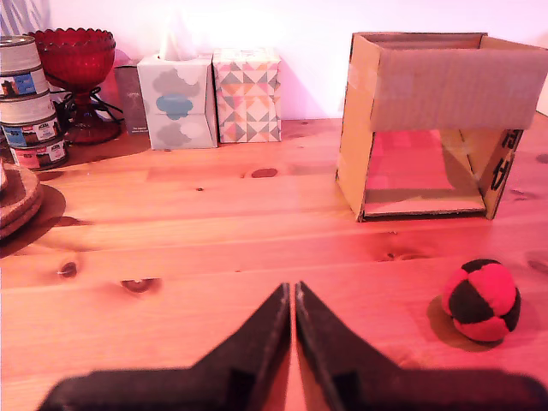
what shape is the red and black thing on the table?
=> it's round, like a ball.
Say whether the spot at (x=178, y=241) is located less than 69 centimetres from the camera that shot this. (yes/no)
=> yes
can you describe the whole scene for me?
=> it's a wooden tabletop with visible knots, lit with a pinkish light against a pale wall. cans, a red glass dish and patterned tissue boxes sit along the back left, while an open cardboard box and a red and black ball are on the right. the dark fingers of a gripper reach in from the bottom.
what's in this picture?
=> a wooden table with an open cardboard box, a red and black ball, two tissue boxes, some stacked cans and a red glass dish, with dark gripper fingers at the bottom.
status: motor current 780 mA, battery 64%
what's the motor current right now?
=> 780 mA
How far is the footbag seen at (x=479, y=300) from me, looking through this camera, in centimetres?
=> about 27.3 centimetres
